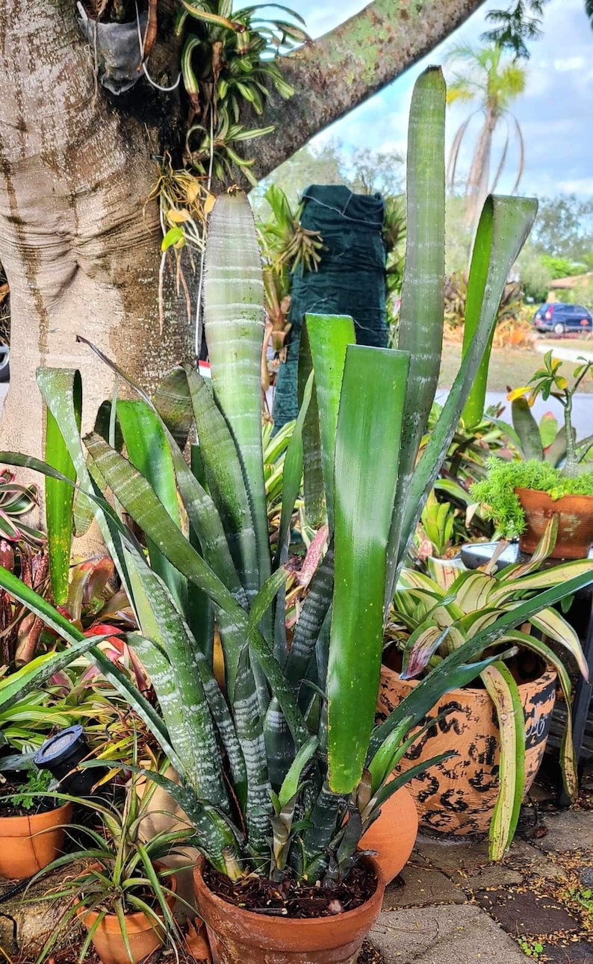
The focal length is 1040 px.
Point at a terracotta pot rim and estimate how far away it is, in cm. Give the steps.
Location: (292, 921)
Endpoints: (198, 909), (381, 903)
Size in the image = sqrt((381 - 198)^2 + (909 - 903)^2) = 183 px
True size ≈ 24.6 cm
Depth = focal length * true size / size in the image = 1040 * 24.6 / 183 = 139.8 cm
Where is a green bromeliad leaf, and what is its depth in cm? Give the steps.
Location: (360, 549)
Endpoints: (344, 792), (375, 349)
Size in the image = sqrt((375 - 344)^2 + (792 - 349)^2) = 444 px
True size ≈ 52.7 cm
Depth = focal length * true size / size in the image = 1040 * 52.7 / 444 = 123.4 cm
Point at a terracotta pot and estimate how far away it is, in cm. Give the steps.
Location: (474, 747)
Endpoints: (418, 815), (547, 668)
Size in the image = sqrt((547 - 418)^2 + (815 - 668)^2) = 196 px
True size ≈ 38.0 cm
Depth = focal length * true size / size in the image = 1040 * 38.0 / 196 = 201.6 cm
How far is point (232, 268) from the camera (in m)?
1.456
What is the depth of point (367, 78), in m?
2.961
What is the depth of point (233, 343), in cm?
147.8
